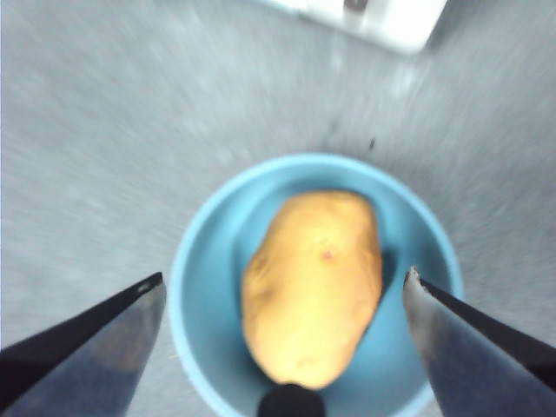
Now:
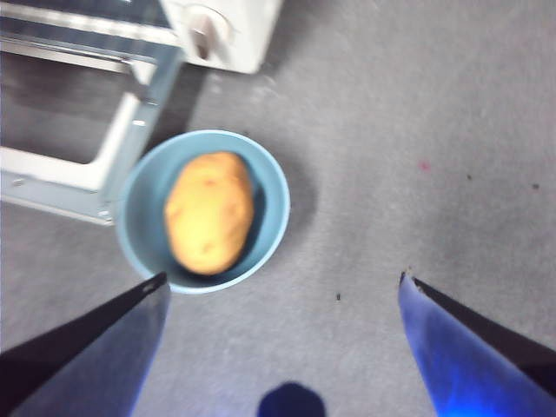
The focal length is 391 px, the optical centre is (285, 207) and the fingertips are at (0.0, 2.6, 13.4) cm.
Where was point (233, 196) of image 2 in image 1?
[361, 288]
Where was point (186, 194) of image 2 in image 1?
[286, 267]
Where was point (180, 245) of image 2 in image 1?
[261, 346]
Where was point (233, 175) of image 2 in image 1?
[365, 247]
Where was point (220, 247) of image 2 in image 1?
[327, 363]
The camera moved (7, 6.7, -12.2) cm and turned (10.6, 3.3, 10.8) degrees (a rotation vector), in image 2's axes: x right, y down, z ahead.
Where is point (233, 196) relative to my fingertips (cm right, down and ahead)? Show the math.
In image 1: (361, 288)
Lens distortion: small
Corrected for the turn = (361, 288) rotated by (-10.6, -3.3, -10.8) degrees = (363, 351)
Disparity in y = 351 − 196 = 155 px
Pixels from centre = 351 − 207 = 144 px
Depth = (focal length × move down − pixels from centre × move ahead) / disparity = (391 × 6.7 − 144 × (-12.2)) / 155 = (2619.7 − (-1756.8)) / 155 = 4376.5 / 155 = 28.2 cm
Right of the camera = (x − centre x) × depth / focal length = (233 − 285) × 28.2 / 391 = -3.8 cm
Down from the camera = (y − centre y) × depth / focal length = (196 − 207) × 28.2 / 391 = -0.8 cm
Offset = (right, down, depth) − fingertips = (-3.8, -0.8, 28.2) − (0.0, 2.6, 13.4) = (-3.8, -3.4, 14.8) cm
Between the fingers? no
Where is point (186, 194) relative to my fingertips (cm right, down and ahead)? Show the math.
In image 1: (286, 267)
Lens distortion: small
Corrected for the turn = (286, 267) rotated by (-10.6, -3.3, -10.8) degrees = (282, 345)
Disparity in y = 345 − 194 = 151 px
Pixels from centre = 345 − 207 = 138 px
Depth = (focal length × move down − pixels from centre × move ahead) / disparity = (391 × 6.7 − 138 × (-12.2)) / 151 = (2619.7 − (-1683.6)) / 151 = 4303.3 / 151 = 28.5 cm
Right of the camera = (x − centre x) × depth / focal length = (186 − 285) × 28.5 / 391 = -7.2 cm
Down from the camera = (y − centre y) × depth / focal length = (194 − 207) × 28.5 / 391 = -0.9 cm
Offset = (right, down, depth) − fingertips = (-7.2, -0.9, 28.5) − (0.0, 2.6, 13.4) = (-7.2, -3.5, 15.1) cm
Between the fingers? no
